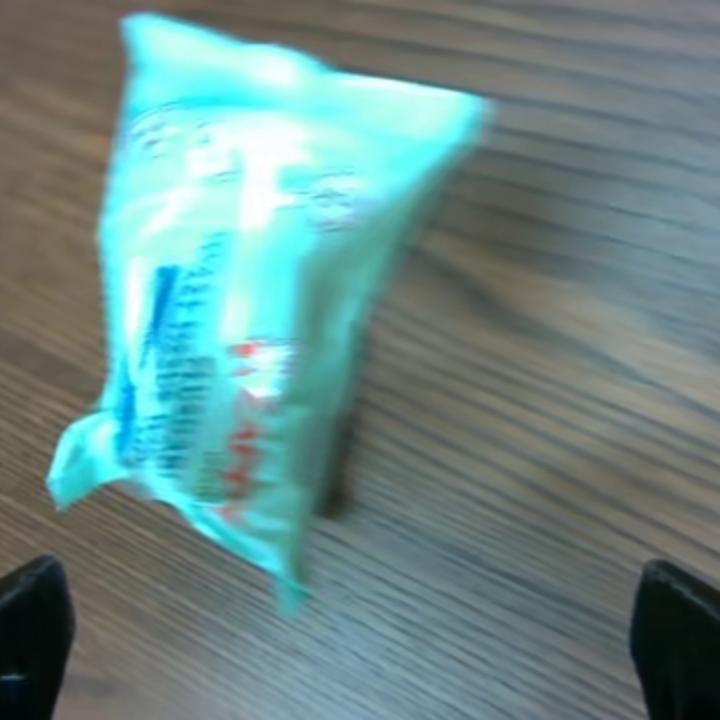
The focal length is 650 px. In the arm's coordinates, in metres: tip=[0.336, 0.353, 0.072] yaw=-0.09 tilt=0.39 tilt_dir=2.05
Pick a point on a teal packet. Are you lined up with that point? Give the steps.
Teal packet: pixel (285, 157)
Going straight down, the gripper lands at: (413, 460)
Offset right in the image ≈ -0.027 m
Offset up in the image ≈ 0.074 m
Image right, in the arm's axes = (cos(yaw), sin(yaw)) = (cos(-0.09), sin(-0.09)) = (0.996, -0.090)
Image up, in the arm's axes = (-sin(yaw), cos(yaw)) = (0.090, 0.996)
Move = offset right × image right + offset up × image up = -0.027 × (0.996, -0.090) + 0.074 × (0.090, 0.996) = (-0.020, 0.076) m
Goal = tip + move = (0.336, 0.353) + (-0.020, 0.076) = (0.316, 0.429) m
Distance to move = √((-0.020)² + 0.076²) = 0.079 m
Lined up (within 0.02 m)? 0.079 ≥ 0.02, so no
